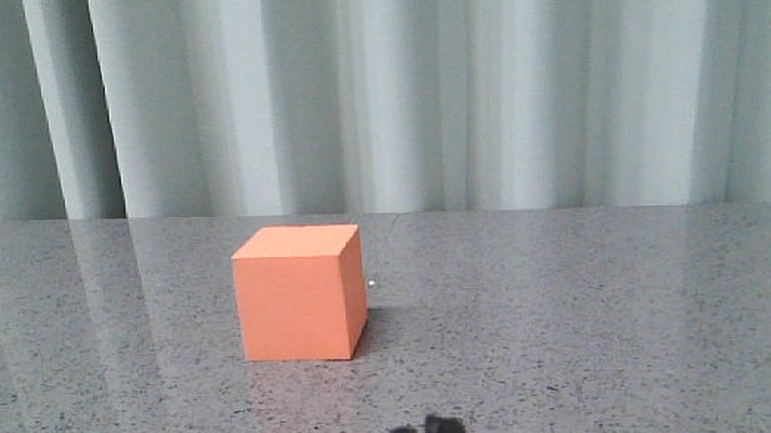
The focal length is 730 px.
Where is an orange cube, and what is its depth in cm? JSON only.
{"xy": [297, 274], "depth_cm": 39.1}
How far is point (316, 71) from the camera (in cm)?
70.1
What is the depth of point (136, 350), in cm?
43.0
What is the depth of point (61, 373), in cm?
40.6
